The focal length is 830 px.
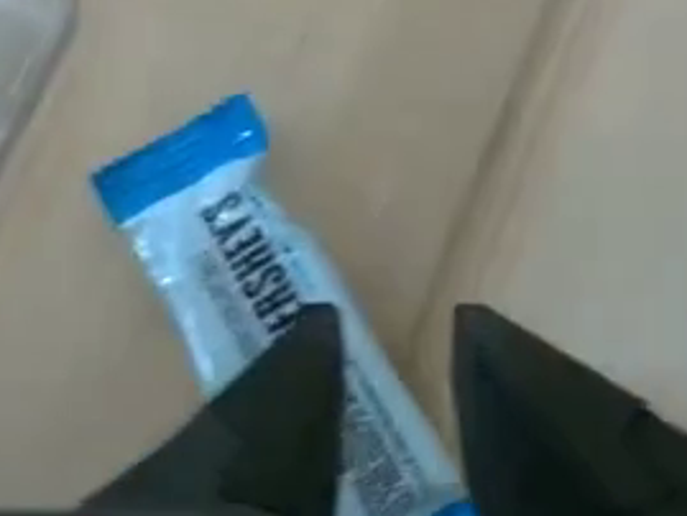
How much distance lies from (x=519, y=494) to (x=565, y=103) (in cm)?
9.8

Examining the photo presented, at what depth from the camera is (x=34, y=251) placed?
164 mm

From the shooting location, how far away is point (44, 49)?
6.70 inches

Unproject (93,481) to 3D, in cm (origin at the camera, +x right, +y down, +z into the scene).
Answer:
(-4.7, 4.1, 15.6)

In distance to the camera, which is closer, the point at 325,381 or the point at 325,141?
the point at 325,381

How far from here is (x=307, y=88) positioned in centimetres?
16.3

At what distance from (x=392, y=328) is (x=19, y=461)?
7.5cm

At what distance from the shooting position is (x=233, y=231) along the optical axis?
14.9 cm

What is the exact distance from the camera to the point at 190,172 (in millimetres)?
152

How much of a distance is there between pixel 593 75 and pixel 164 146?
0.083 meters

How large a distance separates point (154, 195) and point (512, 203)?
0.218ft

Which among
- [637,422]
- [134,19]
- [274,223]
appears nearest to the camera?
[637,422]

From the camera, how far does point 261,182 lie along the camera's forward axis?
0.527ft

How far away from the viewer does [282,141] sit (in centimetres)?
16.2

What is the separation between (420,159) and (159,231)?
5.1 cm

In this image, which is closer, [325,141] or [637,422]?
[637,422]

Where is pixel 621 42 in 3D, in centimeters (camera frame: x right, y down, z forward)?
(5.3, -4.2, 15.7)

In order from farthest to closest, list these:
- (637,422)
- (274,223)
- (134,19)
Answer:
(134,19) > (274,223) > (637,422)

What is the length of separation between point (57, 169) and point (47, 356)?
0.037 metres

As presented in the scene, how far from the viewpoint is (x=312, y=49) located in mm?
164

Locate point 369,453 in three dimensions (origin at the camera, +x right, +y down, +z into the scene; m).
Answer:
(0.004, 0.033, 0.145)

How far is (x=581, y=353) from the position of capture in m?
0.150

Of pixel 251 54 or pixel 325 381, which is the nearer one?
pixel 325 381
